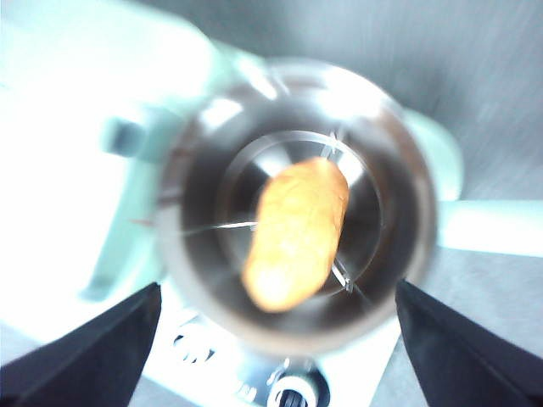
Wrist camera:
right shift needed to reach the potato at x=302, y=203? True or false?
true
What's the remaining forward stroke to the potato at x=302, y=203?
8.2 cm ahead.
